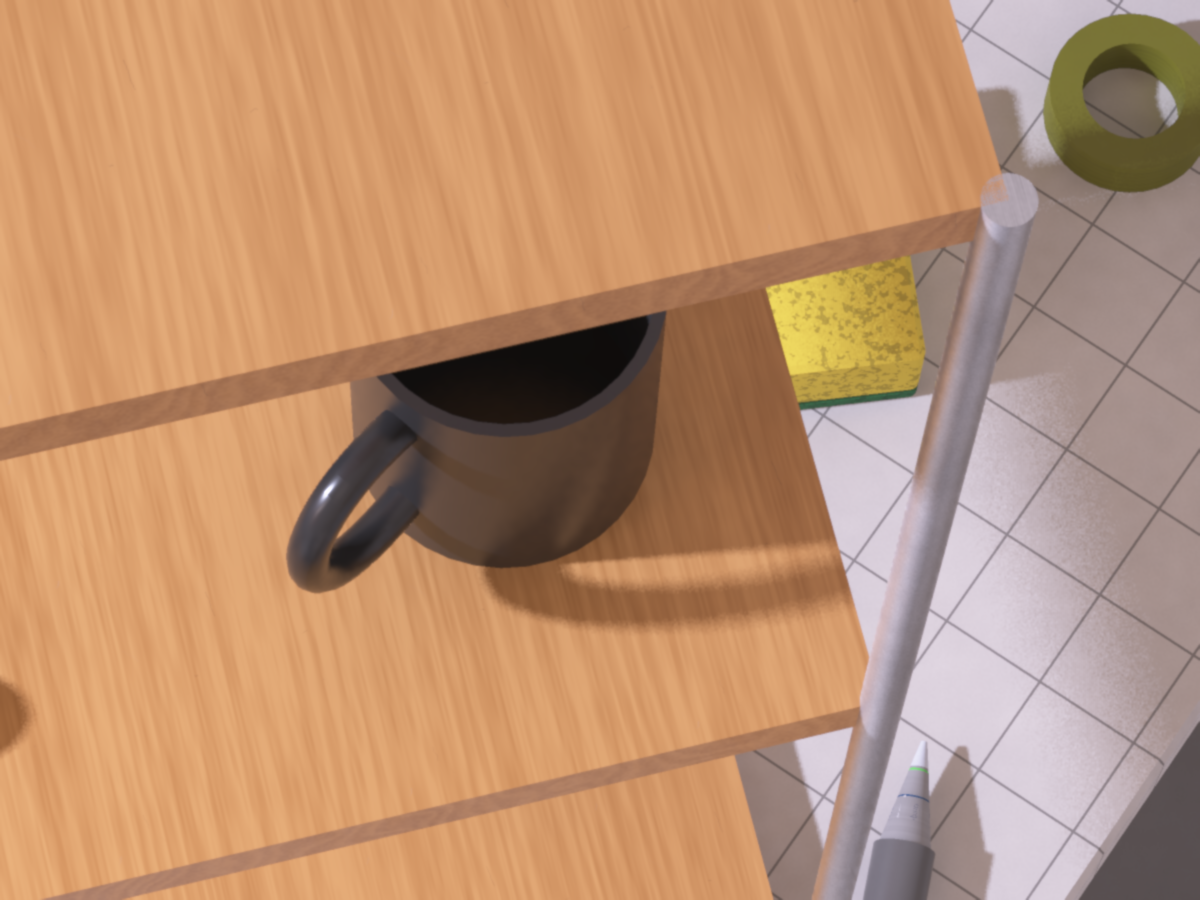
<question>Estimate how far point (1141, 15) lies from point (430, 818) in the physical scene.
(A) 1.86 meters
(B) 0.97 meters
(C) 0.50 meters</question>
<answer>C</answer>
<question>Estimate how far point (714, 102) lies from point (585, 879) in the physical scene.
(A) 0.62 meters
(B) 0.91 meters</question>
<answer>A</answer>
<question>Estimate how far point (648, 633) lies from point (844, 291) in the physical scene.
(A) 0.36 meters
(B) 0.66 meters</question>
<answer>A</answer>
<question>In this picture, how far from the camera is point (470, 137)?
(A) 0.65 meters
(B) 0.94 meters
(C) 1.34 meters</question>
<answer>B</answer>
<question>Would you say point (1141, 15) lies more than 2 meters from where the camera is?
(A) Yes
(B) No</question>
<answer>B</answer>
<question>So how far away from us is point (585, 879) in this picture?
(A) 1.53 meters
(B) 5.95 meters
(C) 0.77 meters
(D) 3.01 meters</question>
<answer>A</answer>
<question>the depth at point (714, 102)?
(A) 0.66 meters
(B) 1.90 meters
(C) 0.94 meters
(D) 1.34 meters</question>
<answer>C</answer>
